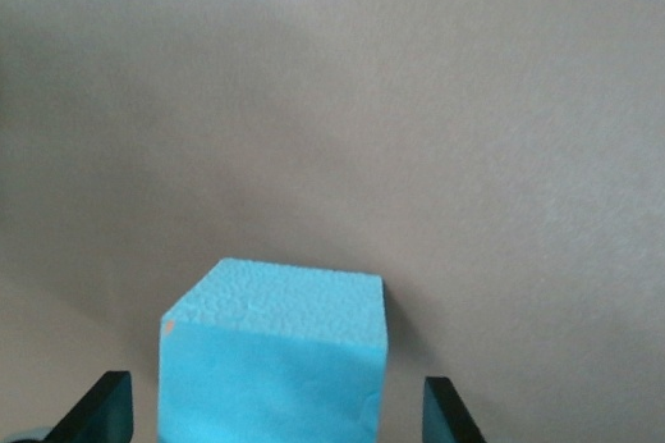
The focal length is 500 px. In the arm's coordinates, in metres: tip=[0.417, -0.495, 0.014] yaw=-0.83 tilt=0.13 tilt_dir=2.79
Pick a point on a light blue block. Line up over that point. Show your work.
Light blue block: pixel (273, 348)
Spot straight below the gripper: (278, 400)
Gap right in the image ≈ 0.006 m
Gap up in the image ≈ 0.035 m
Image right, in the arm's axes = (cos(yaw), sin(yaw)) = (cos(-0.83), sin(-0.83)) = (0.675, -0.738)
Image up, in the arm's axes = (-sin(yaw), cos(yaw)) = (0.738, 0.675)
Move = gap right × image right + gap up × image up = 0.006 × (0.675, -0.738) + 0.035 × (0.738, 0.675) = (0.030, 0.019) m
Target = tip + move = (0.417, -0.495) + (0.030, 0.019) = (0.447, -0.476) m
Length of the move = √(0.030² + 0.019²) = 0.036 m
Lined up before the move (within 0.02 m)? 0.036 ≥ 0.02, so no
